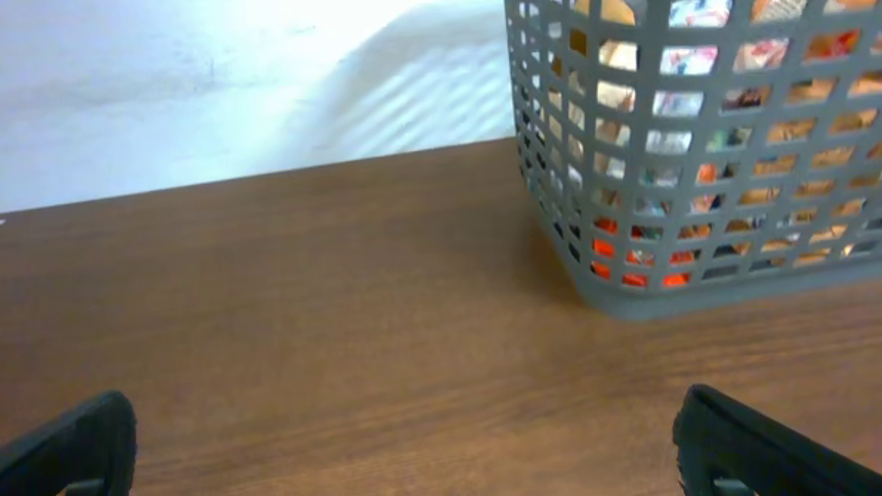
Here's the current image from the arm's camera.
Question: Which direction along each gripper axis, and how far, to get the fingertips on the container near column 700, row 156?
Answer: 14.9 cm right, 0.1 cm up, 19.1 cm forward.

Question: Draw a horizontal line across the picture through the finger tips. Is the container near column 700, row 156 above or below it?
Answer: Above.

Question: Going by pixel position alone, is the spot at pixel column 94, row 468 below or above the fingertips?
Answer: Below.

